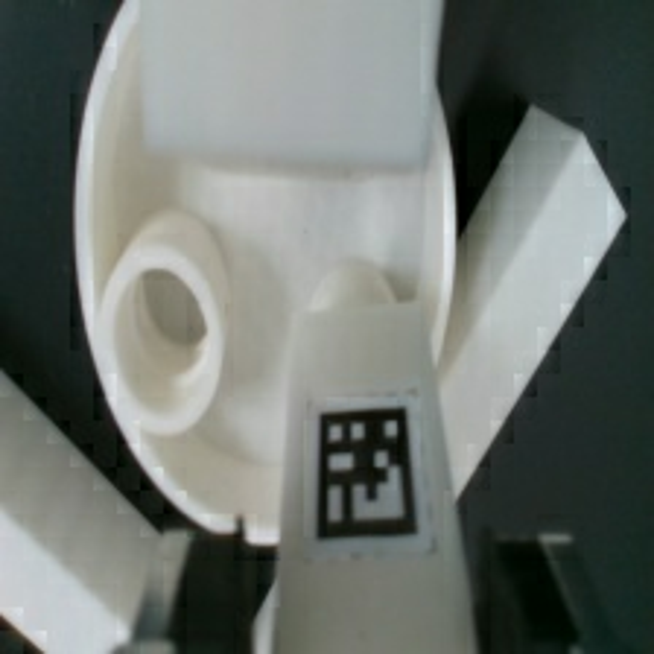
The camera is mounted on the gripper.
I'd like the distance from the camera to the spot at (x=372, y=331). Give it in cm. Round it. I'd say 12 centimeters.
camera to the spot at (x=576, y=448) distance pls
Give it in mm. About 181 millimeters from the camera.
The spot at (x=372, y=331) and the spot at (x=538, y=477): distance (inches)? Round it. The distance is about 4 inches.
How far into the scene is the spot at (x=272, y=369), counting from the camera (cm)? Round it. Roughly 16 centimeters from the viewpoint.
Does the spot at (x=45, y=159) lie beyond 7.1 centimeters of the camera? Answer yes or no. Yes.
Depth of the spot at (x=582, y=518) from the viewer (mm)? 189 millimeters, roughly.
